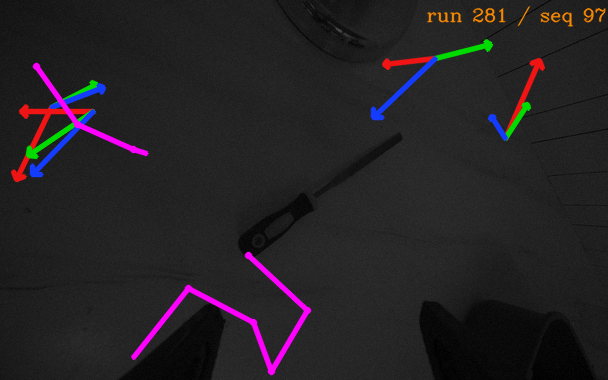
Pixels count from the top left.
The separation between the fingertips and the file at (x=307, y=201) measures 3.0 in.
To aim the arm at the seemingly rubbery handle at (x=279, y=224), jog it 0.9 in left and 0.1 in up.
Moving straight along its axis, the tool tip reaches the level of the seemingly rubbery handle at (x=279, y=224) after 2.3 in.
